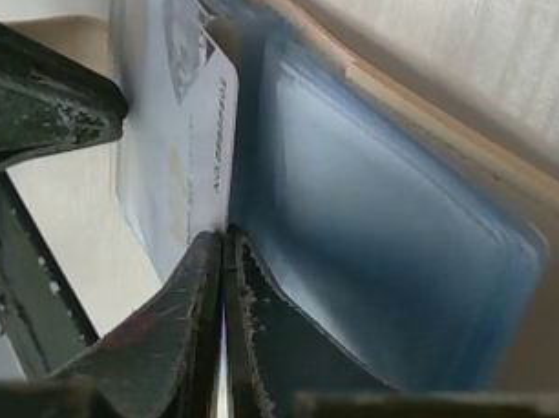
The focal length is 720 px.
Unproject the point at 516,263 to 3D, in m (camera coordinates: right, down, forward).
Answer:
(0.031, 0.007, 0.098)

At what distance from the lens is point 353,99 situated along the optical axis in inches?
4.60

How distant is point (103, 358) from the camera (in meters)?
0.084

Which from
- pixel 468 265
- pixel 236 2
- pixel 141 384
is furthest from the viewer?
pixel 236 2

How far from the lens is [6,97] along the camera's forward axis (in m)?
0.178

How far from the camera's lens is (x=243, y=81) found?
138 mm

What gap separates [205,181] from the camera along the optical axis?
6.01 inches

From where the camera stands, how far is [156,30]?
166mm

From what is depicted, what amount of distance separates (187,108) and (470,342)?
0.262 ft

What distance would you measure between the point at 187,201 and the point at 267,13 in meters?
0.053

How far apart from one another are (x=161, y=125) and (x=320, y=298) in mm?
64

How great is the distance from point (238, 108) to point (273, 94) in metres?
0.011

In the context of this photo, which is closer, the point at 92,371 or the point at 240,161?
the point at 92,371

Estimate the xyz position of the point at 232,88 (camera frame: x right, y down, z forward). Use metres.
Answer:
(-0.009, -0.023, 0.133)

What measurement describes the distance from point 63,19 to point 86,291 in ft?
0.429

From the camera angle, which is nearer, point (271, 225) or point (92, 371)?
point (92, 371)

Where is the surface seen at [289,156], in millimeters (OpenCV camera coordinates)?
(2, -10, 134)

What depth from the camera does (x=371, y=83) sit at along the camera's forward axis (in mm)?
115

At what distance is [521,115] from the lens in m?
0.098

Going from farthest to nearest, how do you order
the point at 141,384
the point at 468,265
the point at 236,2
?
the point at 236,2
the point at 468,265
the point at 141,384

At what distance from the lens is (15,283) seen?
0.410 meters

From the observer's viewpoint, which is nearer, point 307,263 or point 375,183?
point 375,183

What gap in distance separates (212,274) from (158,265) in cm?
9.1
